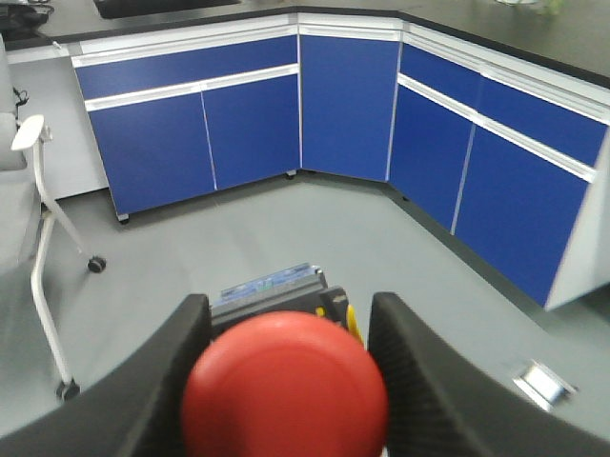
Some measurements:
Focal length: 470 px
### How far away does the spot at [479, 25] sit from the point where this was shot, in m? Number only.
1.369

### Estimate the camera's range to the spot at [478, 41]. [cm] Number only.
128.5

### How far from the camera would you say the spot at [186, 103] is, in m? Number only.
1.702

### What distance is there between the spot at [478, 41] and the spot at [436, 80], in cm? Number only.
25.1

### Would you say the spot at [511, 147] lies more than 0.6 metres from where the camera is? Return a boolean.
true

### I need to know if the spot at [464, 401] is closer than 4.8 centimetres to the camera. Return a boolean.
false

